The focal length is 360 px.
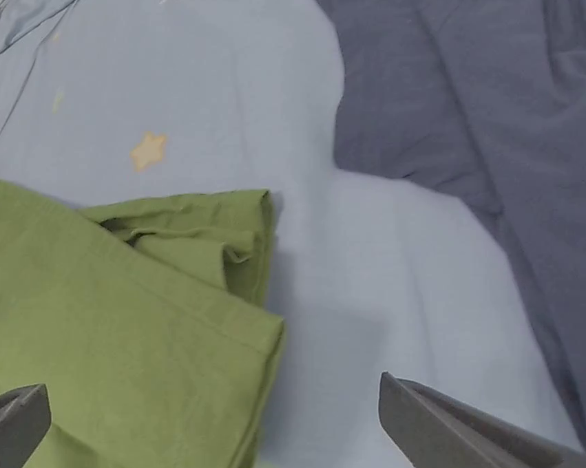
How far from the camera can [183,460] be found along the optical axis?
0.395 feet

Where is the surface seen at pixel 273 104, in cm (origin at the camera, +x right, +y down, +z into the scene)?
(-1.1, -8.6, 23.1)

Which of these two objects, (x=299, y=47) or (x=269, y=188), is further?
(x=299, y=47)

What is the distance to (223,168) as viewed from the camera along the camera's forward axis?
0.734 ft

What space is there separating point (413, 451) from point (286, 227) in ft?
0.423

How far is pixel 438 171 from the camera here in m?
0.168

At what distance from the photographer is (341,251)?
7.00 inches

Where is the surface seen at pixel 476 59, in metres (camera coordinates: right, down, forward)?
(0.103, -0.091, 0.176)

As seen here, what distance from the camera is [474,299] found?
15.1cm

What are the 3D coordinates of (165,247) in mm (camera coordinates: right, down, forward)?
(-69, 8, 185)

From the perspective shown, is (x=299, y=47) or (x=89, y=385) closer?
(x=89, y=385)

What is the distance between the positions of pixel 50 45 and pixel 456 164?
2.085 ft

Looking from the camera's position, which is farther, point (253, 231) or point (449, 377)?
point (253, 231)

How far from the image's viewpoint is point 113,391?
0.442 ft

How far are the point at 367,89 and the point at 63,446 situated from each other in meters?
0.280

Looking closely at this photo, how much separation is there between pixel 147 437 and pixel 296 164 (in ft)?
0.519

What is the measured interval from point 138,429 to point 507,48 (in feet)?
0.854

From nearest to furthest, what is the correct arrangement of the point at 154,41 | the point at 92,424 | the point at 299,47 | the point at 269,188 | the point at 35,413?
1. the point at 35,413
2. the point at 92,424
3. the point at 269,188
4. the point at 299,47
5. the point at 154,41

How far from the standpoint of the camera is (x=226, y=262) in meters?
0.174

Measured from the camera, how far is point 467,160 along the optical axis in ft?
0.530

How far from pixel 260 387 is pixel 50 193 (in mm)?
284

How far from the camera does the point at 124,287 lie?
16.9cm

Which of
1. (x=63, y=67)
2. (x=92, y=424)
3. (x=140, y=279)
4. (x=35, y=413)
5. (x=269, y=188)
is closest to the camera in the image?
(x=35, y=413)
